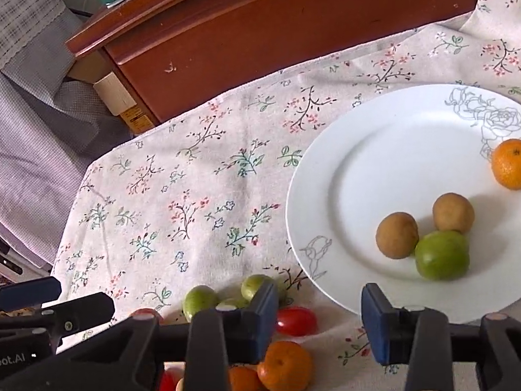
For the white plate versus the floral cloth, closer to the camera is the white plate.
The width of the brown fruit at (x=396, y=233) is 1.0 inches.
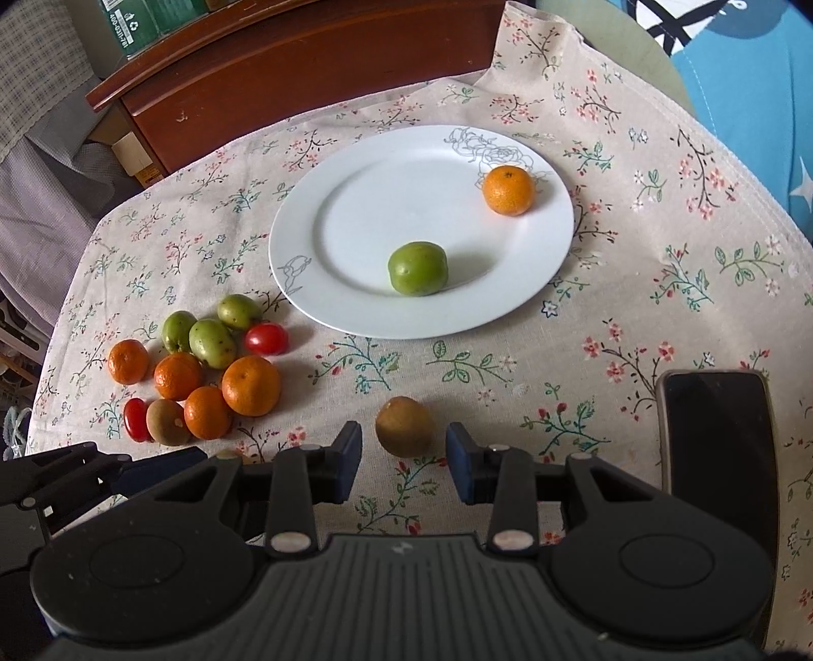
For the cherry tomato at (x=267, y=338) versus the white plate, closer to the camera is the cherry tomato.
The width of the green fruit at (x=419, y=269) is 1.2 inches.
